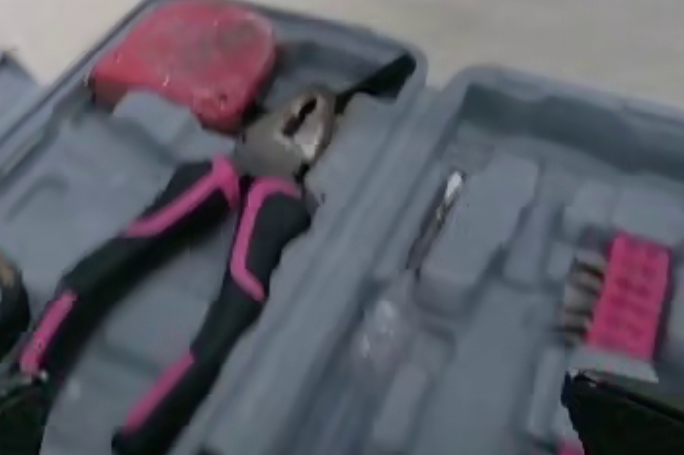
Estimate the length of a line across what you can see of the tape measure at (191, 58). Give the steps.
True size ~ 6.0 cm
Edges: (121, 41), (269, 77)
Apparent size = sqrt((269 - 121)**2 + (77 - 41)**2) = 152 px
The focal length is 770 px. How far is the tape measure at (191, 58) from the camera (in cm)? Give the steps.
Distance from the camera = focal length * true size / apparent size = 770 * 6.0 / 152 = 30.4 cm
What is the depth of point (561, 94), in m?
0.265
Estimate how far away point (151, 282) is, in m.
0.236
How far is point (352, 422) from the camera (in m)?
0.196
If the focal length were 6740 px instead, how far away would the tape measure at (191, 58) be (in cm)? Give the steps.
Distance from the camera = focal length * true size / apparent size = 6740 * 6.0 / 152 = 266.1 cm
